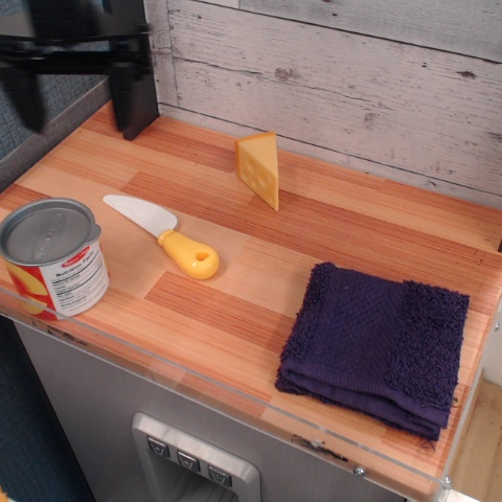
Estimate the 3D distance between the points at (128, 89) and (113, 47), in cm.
2.8
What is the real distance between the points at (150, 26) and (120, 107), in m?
0.05
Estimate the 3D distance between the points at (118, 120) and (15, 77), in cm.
6.4
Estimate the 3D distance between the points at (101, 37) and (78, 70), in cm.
3.0
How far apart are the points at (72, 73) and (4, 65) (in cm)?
3.8
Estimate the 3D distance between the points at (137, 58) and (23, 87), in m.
0.07
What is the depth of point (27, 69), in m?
0.38
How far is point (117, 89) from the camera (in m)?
0.38
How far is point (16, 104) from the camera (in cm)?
38.5
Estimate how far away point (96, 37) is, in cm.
35.9
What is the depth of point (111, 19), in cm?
37.2
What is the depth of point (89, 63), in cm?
37.7
